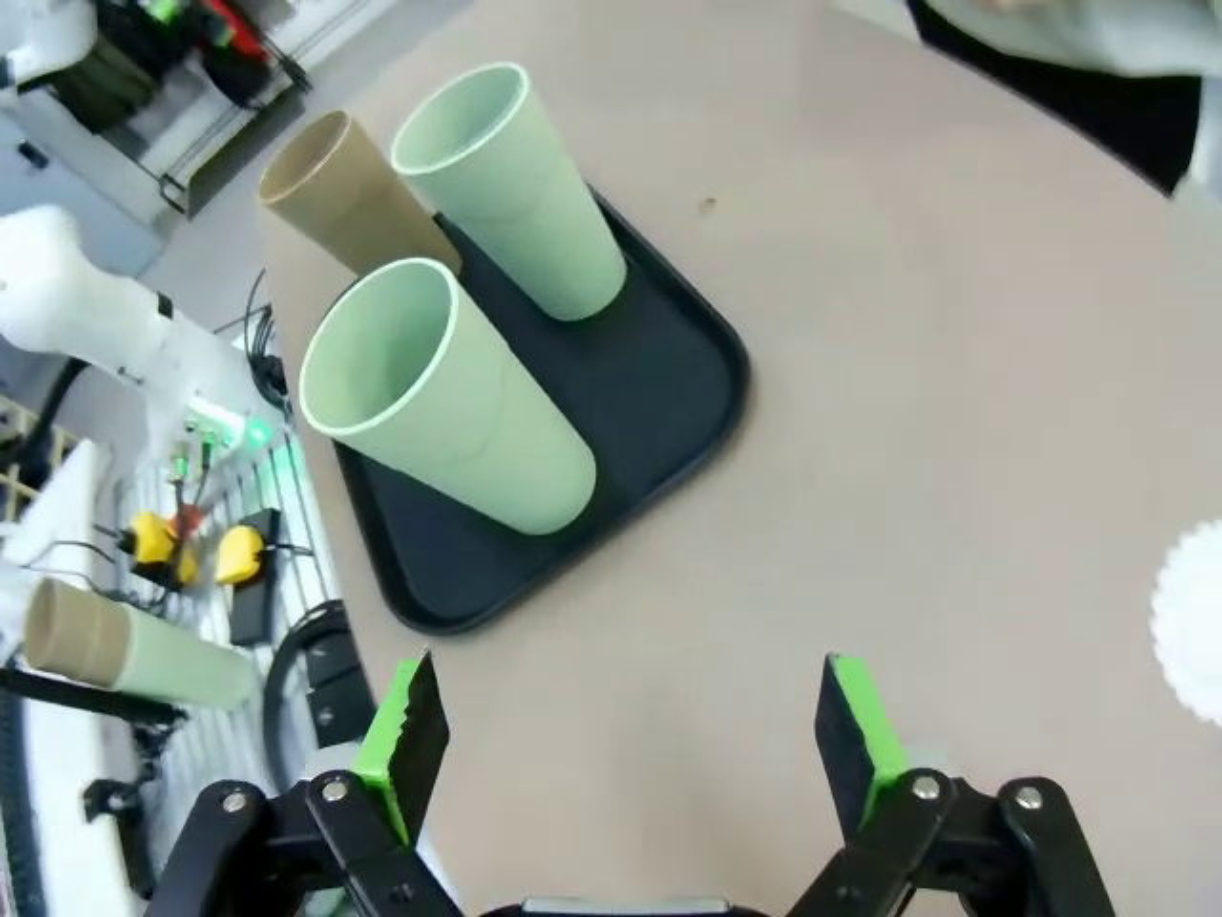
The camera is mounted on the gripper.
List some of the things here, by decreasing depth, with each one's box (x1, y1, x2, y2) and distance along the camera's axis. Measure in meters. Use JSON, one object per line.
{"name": "light green cup", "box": [113, 606, 260, 709], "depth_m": 0.539}
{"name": "brown cup", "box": [23, 579, 130, 688], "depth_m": 0.443}
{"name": "black tray", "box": [336, 199, 748, 634], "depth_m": 0.404}
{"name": "brown cup", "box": [258, 111, 462, 275], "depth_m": 0.385}
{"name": "light green cup", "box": [300, 258, 596, 535], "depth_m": 0.334}
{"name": "light green cup", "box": [390, 63, 626, 321], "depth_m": 0.305}
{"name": "white scalloped doily", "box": [1151, 522, 1222, 726], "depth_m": 0.244}

